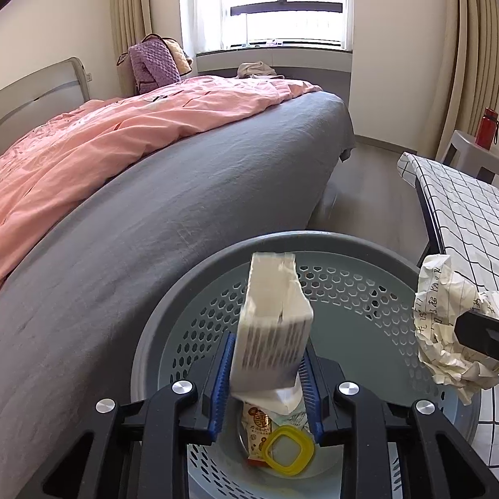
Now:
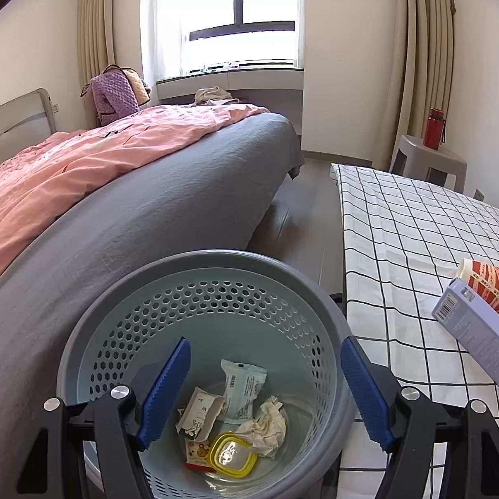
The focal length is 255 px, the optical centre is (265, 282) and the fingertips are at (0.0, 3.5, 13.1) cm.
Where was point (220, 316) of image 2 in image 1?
[313, 304]
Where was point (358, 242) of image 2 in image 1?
[453, 241]
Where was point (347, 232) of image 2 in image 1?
[443, 229]
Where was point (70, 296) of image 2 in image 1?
[137, 273]
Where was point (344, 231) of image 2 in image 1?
[440, 228]
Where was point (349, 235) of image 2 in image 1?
[446, 232]
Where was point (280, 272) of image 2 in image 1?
[385, 258]
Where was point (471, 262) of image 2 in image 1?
out of view
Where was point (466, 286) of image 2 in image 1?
out of view
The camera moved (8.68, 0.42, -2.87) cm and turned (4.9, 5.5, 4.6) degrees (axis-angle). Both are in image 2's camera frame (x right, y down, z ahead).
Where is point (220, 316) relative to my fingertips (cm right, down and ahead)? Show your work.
Match in image 1: (313, 304)
Lens distortion: small
Without the rotation = (313, 304) rotated by (-4.9, -5.5, -4.6) degrees = (291, 323)
Shift in x = 291 - 220 = 71 px
Pixels from centre = 291 - 265 = 26 px
Depth = (focal length × move right - pixels from centre × move ahead) / shift = (255 × 8.68 - 26 × (-2.87)) / 71 = (2213.4 - (-74.62)) / 71 = 2288.02 / 71 = 32.2 cm
Right of the camera = (x - centre x) × depth / focal length = (220 - 265) × 32.2 / 255 = -5.7 cm
Down from the camera = (y - centre y) × depth / focal length = (316 - 282) × 32.2 / 255 = 4.3 cm
Offset = (right, down, depth) - fingertips = (-5.7, 4.3, 32.2) - (0.0, 3.5, 13.1) = (-5.7, 0.8, 19.1) cm
Would the fingertips close on that exact spot? no
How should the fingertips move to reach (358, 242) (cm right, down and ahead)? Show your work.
Match in image 1: (453, 241)
Lens distortion: too large to triangulate
Depth by eye ≈ 30.1 cm
Right of the camera ≈ 11.6 cm
Down from the camera ≈ -5.0 cm
Offset = (right, down, depth) - fingertips = (11.6, -5.0, 30.1) - (0.0, 3.5, 13.1) = (11.6, -8.5, 17.0) cm
Would the fingertips close on that exact spot? no
